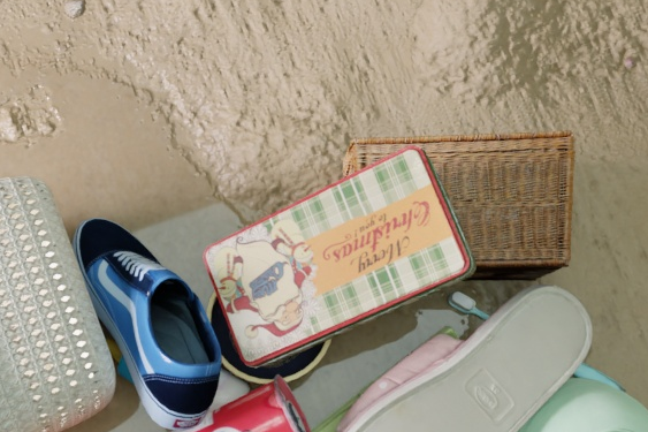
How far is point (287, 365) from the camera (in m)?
0.92
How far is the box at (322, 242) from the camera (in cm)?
86.8
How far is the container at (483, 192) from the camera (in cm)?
93.2
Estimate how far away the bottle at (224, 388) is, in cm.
96.1
